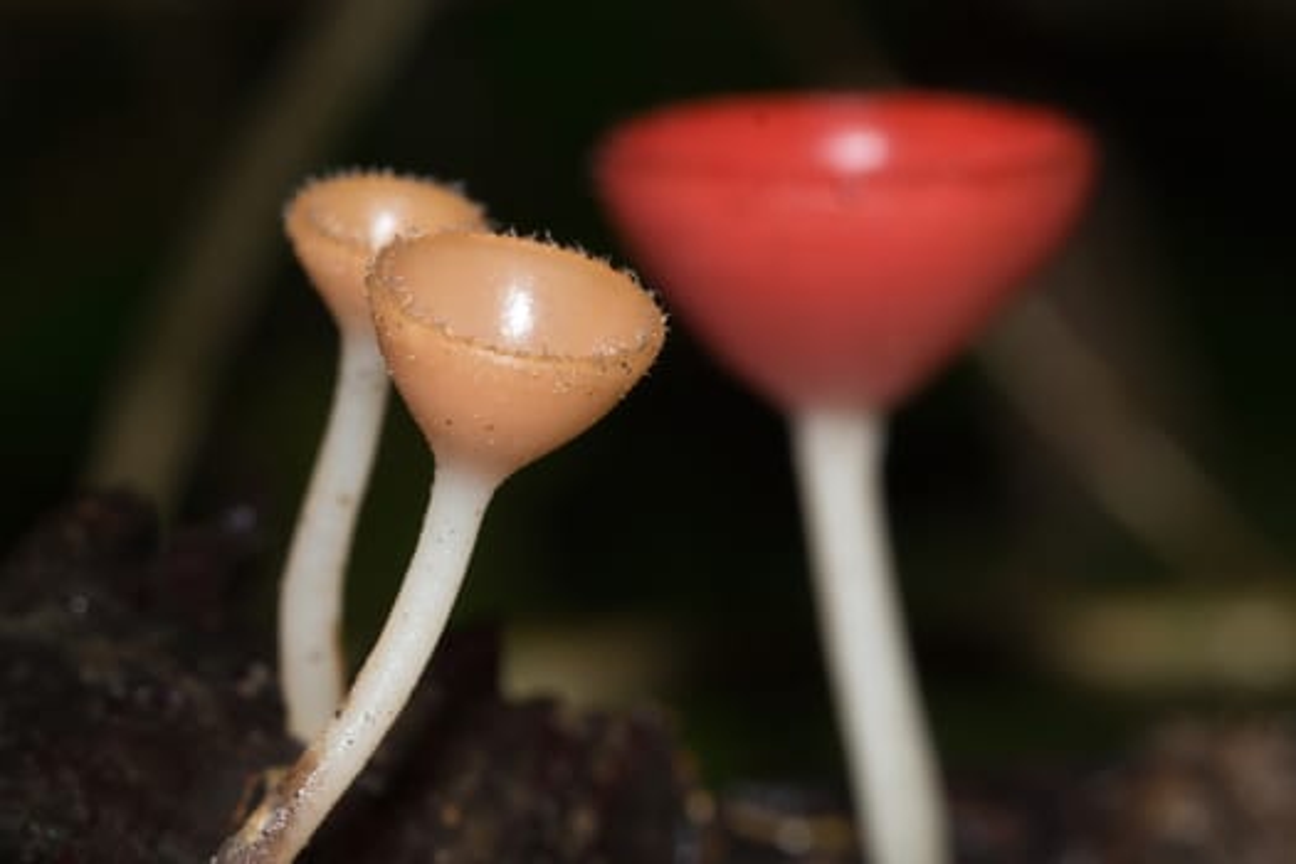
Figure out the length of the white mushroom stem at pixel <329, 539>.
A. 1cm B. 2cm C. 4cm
B

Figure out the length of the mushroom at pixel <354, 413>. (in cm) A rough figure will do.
3cm

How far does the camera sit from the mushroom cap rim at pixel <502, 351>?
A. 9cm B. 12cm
B

